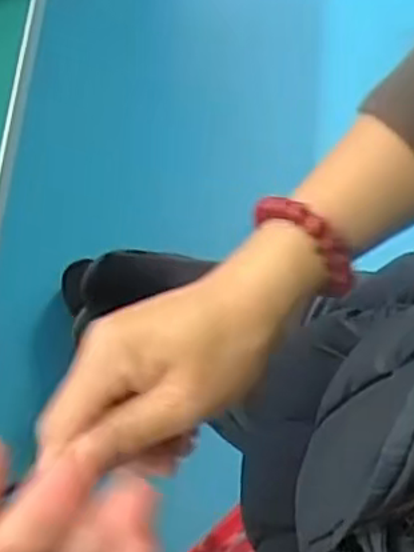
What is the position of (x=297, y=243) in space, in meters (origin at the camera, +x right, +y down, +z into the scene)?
(0.038, -0.013, 0.333)

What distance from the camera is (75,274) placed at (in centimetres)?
108.3

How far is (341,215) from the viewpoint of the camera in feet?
1.175

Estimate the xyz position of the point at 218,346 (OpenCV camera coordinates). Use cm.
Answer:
(0.5, 2.8, 31.4)

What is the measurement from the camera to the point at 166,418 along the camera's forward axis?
310 millimetres

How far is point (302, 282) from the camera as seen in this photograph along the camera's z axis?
331 millimetres

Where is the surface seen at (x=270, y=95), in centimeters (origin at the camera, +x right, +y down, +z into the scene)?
(15.5, -44.1, 194.4)

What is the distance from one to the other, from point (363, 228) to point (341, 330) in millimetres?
96

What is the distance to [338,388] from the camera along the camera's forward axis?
10.25 inches

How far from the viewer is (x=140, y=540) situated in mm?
222

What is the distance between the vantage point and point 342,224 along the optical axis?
35.9cm

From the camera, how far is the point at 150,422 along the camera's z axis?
0.310 m

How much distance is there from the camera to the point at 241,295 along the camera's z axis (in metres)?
0.322

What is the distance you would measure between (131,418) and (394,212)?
0.150 meters
